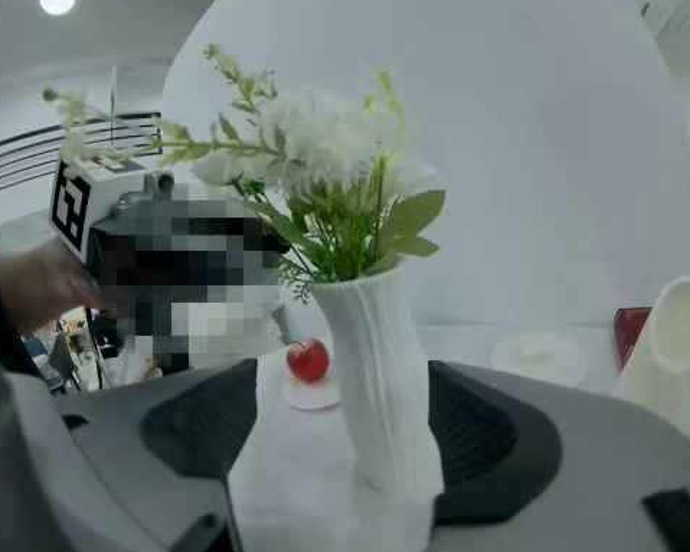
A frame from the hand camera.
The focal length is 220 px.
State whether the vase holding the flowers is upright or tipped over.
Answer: It is upright.
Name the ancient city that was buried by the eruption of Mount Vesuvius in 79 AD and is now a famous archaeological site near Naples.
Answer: The city was Pompeii.
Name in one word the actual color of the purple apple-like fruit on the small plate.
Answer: Red
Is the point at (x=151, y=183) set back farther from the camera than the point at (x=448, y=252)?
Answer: no
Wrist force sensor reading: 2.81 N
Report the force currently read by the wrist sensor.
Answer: The wrist sensor reads 2.81 N.
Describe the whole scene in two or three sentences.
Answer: A white vase of pale flowers and green leaves stands between two dark gripper fingers over a white surface. Behind it are small white plates, one with a round fruit on it, and another pale vessel is at the right edge. On the left, a hand holds a device with a black-and-white square marker, in front of a partly visible room.
